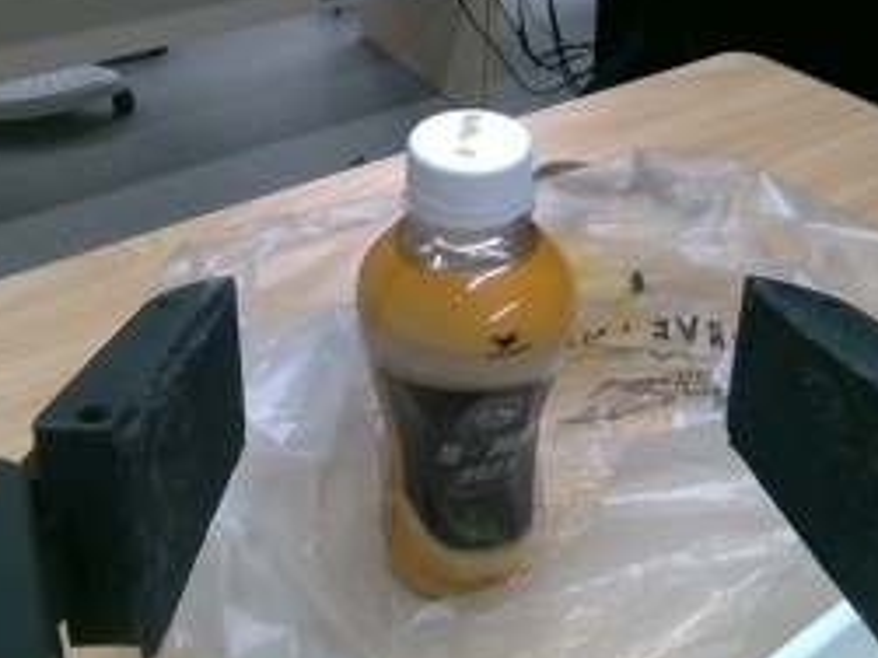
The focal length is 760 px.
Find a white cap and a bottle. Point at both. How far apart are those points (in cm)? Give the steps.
White cap: at (470, 169), depth ~ 16.7 cm
Bottle: at (463, 292), depth ~ 18.1 cm
Difference across the image ~ 2.7 cm
Depth difference = 18.1 - 16.7 = 1.4 cm
Total distance = sqrt(difference across the image**2 + depth difference**2) = sqrt(2.7**2 + 1.4**2) = 3.0 cm
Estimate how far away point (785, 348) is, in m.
0.089
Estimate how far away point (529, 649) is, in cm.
16.6
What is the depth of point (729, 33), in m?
1.518
